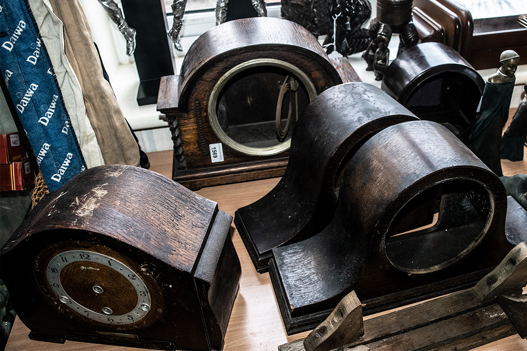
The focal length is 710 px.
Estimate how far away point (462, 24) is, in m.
1.326
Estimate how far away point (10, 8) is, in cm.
102.0
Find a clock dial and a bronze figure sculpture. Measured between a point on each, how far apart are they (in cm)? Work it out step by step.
Clock dial: pixel (99, 287), depth ≈ 92.1 cm
Bronze figure sculpture: pixel (494, 112), depth ≈ 116.6 cm
Gap in the image plane ≈ 62.7 cm
Depth gap = 116.6 - 92.1 = 24.5 cm
Straight-line distance = √(gap in the image plane² + depth gap²) = √(62.7² + 24.5²) = 67.3 cm
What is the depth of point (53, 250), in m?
0.897
